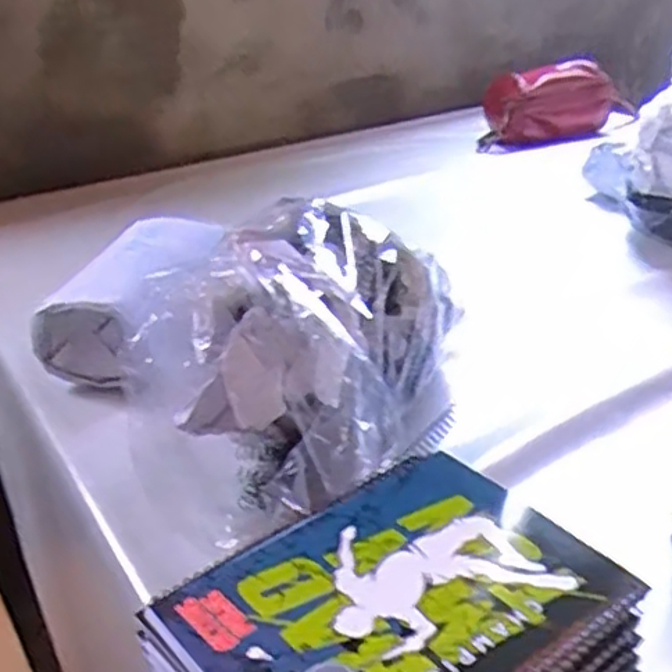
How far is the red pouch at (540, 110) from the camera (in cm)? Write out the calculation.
Edge pixels: (484, 116), (617, 92)
True span ≈ 24.1 cm
Span in the image = √((617 - 484)² + (116 - 92)²) = 135 px
Focal length ≈ 840 px
Depth = focal length · true span / span in the image = 840 · 24.1 / 135 = 150.0 cm
